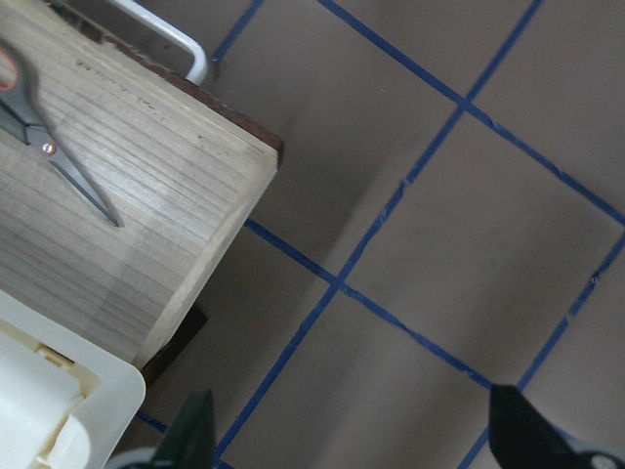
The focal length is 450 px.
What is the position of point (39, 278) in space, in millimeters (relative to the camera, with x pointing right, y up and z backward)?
(-223, -38, -360)

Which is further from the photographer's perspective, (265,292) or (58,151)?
(265,292)

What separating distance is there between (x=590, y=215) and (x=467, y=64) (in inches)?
8.54

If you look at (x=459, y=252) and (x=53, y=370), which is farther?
(x=459, y=252)

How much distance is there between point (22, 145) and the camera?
0.362 m

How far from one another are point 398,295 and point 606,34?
36.9cm

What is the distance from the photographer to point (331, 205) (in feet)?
1.609

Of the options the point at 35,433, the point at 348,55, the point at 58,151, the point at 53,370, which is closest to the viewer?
the point at 35,433

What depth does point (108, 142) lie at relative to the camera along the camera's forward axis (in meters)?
0.369

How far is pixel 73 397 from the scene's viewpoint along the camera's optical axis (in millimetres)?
223

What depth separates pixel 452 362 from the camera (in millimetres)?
505

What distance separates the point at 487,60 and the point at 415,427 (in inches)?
16.30

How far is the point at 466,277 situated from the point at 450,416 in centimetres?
15.8

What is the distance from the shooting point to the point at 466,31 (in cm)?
48.8

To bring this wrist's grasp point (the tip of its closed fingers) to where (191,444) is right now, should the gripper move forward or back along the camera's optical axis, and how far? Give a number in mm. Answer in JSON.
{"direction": "back", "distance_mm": 39}

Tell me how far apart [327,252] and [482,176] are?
190mm

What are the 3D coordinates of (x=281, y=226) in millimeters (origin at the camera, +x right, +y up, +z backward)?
(-40, 6, -489)

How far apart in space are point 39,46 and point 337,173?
11.44 inches

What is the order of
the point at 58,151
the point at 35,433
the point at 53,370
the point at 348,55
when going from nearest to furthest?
1. the point at 35,433
2. the point at 53,370
3. the point at 58,151
4. the point at 348,55

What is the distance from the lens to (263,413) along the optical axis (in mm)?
498

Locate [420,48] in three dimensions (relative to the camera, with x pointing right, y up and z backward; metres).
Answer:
(0.110, 0.198, -0.487)

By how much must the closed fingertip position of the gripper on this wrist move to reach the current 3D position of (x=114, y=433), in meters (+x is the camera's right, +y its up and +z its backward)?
(-0.123, -0.051, -0.087)

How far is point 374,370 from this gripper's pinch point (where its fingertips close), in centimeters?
35.8

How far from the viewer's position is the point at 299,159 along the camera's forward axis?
1.597 ft

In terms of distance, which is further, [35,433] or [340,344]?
[340,344]

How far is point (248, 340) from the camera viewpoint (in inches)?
19.42

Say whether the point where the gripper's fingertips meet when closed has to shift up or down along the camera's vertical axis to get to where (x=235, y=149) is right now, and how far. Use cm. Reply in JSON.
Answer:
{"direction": "up", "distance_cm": 12.4}
